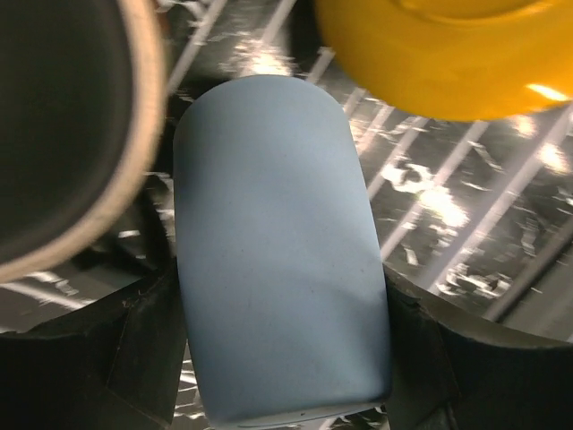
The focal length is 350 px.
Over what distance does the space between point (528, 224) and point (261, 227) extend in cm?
32.3

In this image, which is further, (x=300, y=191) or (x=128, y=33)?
(x=300, y=191)

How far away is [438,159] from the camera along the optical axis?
26.6 cm

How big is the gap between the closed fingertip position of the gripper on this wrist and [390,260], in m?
0.169

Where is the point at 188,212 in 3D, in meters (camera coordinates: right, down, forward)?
(-0.031, -0.002, 0.109)

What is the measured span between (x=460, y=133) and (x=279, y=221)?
22.1 centimetres

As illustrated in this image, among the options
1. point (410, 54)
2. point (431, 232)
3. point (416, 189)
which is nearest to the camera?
point (410, 54)

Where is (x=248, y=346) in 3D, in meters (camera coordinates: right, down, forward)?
(-0.010, 0.032, 0.087)

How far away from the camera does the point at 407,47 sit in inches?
5.65

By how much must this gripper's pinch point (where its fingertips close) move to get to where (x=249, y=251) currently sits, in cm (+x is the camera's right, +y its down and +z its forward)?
(-0.9, -1.0, -5.4)

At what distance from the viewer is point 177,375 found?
115 millimetres

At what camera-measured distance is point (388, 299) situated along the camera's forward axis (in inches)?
4.35

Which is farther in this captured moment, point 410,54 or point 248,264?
point 410,54

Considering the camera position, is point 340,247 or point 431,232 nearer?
point 340,247

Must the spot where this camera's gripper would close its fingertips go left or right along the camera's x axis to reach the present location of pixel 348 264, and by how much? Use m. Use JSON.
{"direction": "right", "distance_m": 0.019}

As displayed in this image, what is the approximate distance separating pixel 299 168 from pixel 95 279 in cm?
18.7

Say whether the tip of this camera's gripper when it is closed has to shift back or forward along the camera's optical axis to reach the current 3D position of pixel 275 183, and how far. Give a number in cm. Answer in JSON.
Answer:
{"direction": "back", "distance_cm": 4.6}

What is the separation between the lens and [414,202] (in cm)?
27.5

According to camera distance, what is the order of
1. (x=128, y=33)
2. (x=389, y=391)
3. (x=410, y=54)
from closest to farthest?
(x=128, y=33)
(x=389, y=391)
(x=410, y=54)

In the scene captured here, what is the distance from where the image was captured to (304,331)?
0.288 feet

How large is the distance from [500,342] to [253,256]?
5.9 cm

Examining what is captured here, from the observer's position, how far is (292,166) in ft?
0.347

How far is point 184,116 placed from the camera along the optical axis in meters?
0.128

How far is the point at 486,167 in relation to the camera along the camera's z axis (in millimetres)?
282

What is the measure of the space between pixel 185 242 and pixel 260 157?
0.034m

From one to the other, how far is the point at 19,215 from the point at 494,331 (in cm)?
10.8

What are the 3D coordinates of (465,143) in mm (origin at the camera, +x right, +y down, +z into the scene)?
(136, -57, 267)
